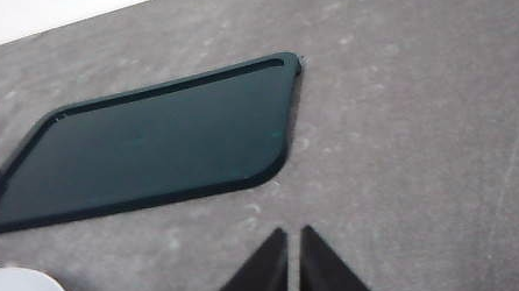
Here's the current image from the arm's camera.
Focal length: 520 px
Q: how far left or right do the fingers have to go to be in line with the dark tray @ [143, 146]
(Unit: millimeters)
A: Left by 118mm
Q: What's the depth to the dark tray in millimeters?
A: 419mm
